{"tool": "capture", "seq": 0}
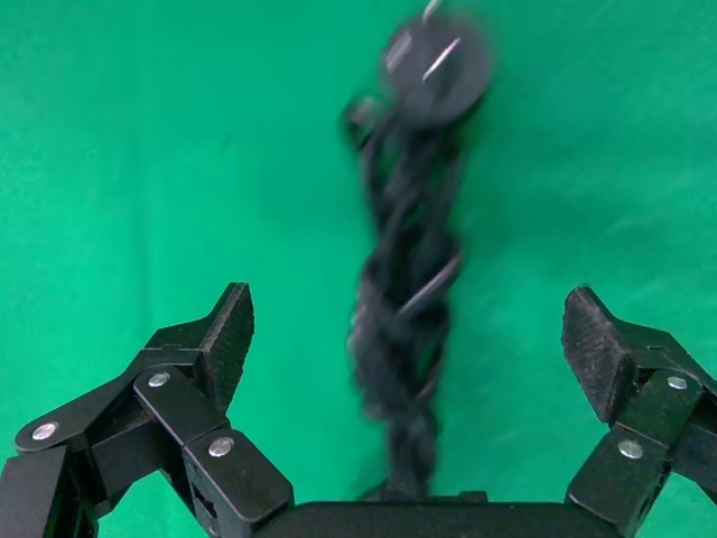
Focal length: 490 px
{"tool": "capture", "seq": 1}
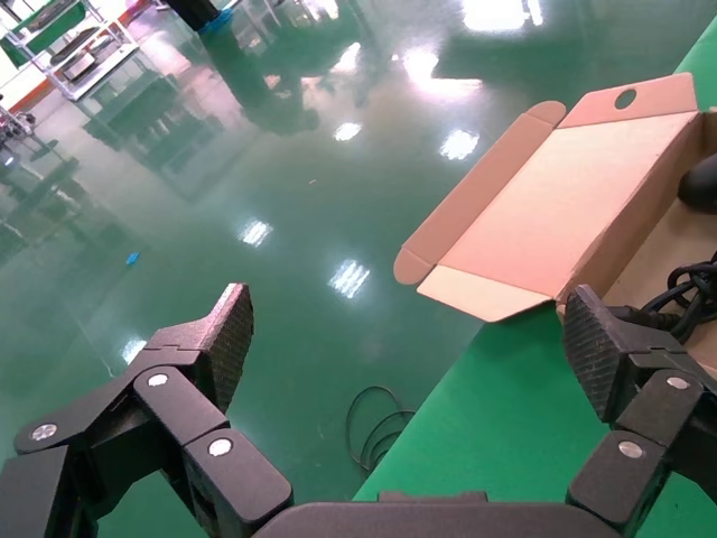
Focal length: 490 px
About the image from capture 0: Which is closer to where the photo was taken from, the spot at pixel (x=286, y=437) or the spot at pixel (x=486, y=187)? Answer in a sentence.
Of the spot at pixel (x=286, y=437) and the spot at pixel (x=486, y=187), the shallower in depth is the spot at pixel (x=486, y=187).

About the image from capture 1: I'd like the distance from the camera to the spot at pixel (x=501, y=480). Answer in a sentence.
From the lens, the spot at pixel (x=501, y=480) is about 37.3 centimetres away.

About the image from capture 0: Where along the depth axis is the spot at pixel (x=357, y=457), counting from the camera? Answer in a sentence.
In camera coordinates, the spot at pixel (x=357, y=457) has a depth of 23.8 centimetres.

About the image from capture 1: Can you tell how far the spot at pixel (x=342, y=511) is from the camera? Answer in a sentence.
Measured from the camera, the spot at pixel (x=342, y=511) is 7.2 centimetres away.

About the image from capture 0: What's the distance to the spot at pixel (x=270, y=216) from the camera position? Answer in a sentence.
The spot at pixel (x=270, y=216) sits 22.1 centimetres from the camera.

